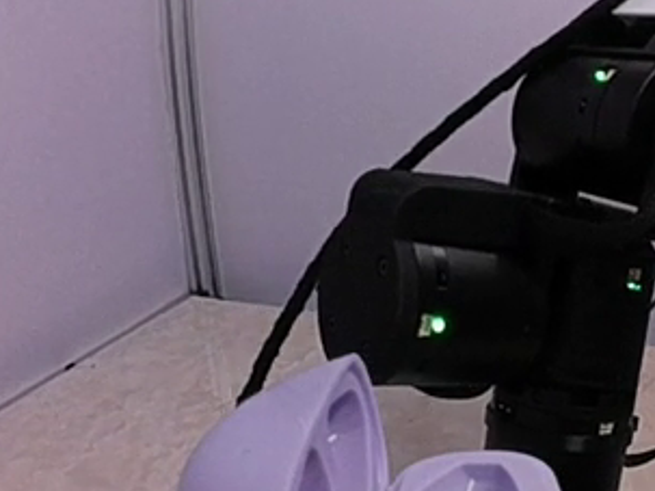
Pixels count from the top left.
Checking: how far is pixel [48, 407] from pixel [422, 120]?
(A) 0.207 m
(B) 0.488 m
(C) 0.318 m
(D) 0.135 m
(B) 0.488 m
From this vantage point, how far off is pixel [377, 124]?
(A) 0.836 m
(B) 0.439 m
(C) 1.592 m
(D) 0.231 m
(A) 0.836 m
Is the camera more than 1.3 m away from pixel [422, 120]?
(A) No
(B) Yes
(A) No
